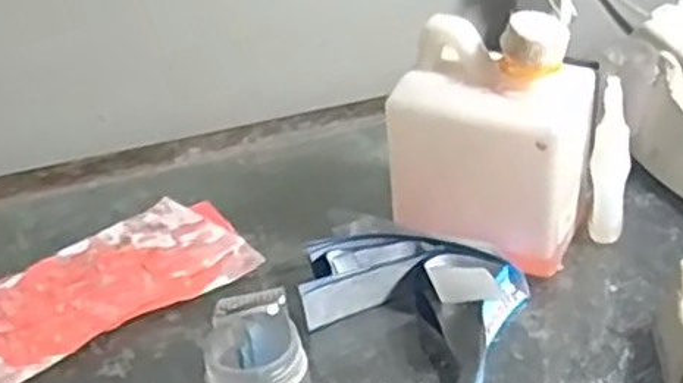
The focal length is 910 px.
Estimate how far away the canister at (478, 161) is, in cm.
45.7
